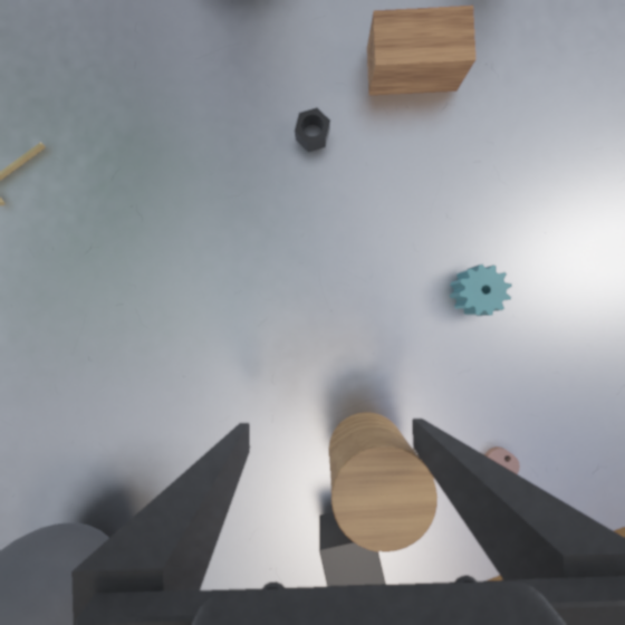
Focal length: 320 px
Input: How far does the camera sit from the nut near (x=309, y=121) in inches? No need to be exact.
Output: Roughly 8 in.
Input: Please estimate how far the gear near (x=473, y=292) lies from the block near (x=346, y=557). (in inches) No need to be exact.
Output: Roughly 6 in in a straight line.
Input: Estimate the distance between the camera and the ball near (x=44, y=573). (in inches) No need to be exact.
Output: It's roughly 6 in from the lens.
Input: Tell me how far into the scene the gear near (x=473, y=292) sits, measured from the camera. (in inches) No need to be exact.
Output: It's roughly 7 in from the lens.
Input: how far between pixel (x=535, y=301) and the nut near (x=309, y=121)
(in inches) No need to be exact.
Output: Close to 7 in.
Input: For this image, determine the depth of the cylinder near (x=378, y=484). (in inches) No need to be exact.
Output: 6 in from the camera.
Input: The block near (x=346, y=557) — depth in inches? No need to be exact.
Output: Somewhere near 6 in.
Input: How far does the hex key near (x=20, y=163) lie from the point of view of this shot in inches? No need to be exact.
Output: I'd estimate 8 in.
